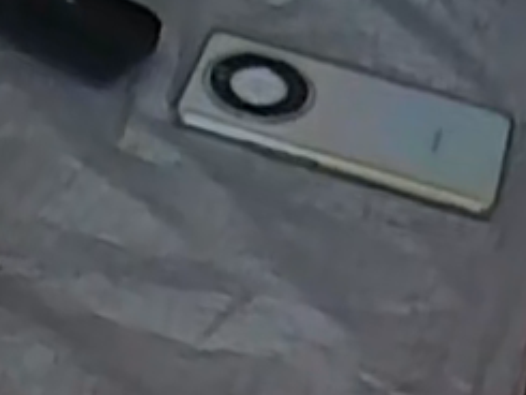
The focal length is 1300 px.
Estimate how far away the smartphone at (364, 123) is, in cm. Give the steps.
Edge pixels: (190, 74), (504, 172)
Real span across the view: about 16.7 cm
Span in the image = sqrt((504 - 190)^2 + (172 - 74)^2) = 329 px
Distance from the camera = focal length * real span / span in the image = 1300 * 16.7 / 329 = 66.0 cm
